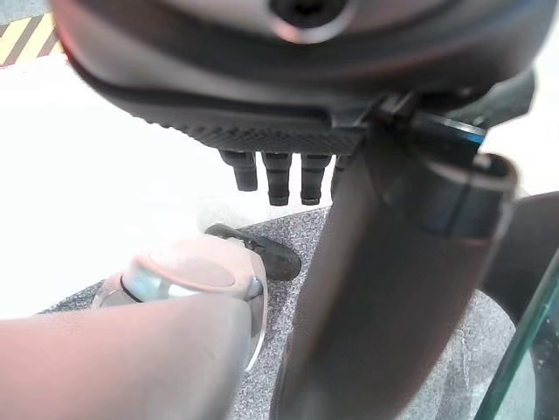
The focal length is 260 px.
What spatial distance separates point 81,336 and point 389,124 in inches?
5.35

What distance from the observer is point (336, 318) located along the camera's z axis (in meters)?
0.08

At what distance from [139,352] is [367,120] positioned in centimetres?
12.6

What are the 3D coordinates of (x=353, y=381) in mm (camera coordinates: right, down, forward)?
(20, 52, 86)

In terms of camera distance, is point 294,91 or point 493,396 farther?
point 493,396

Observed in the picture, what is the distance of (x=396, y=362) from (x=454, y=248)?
40 millimetres

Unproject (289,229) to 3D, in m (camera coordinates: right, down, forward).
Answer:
(-0.004, 0.017, 0.579)

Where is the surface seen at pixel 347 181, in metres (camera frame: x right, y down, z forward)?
(0.015, -0.011, 0.073)

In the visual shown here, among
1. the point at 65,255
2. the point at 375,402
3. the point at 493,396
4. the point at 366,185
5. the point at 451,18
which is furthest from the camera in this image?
the point at 65,255

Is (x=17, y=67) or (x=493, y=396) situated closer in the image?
(x=493, y=396)

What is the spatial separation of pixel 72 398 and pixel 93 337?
2.6cm

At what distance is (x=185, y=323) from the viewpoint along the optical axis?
0.476 ft

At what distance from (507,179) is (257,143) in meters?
0.07

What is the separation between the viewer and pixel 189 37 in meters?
0.04

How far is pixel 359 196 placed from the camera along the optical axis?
0.224 feet

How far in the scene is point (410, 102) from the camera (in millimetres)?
57

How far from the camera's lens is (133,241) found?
1.752 ft

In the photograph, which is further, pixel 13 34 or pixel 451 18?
pixel 13 34

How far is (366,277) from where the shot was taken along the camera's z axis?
7.1 cm

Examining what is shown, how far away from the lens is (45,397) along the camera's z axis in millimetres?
84

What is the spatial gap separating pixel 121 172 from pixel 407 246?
60.8cm

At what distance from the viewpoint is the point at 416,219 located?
0.202ft

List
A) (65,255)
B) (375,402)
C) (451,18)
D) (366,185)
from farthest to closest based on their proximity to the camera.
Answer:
(65,255) > (375,402) > (366,185) > (451,18)
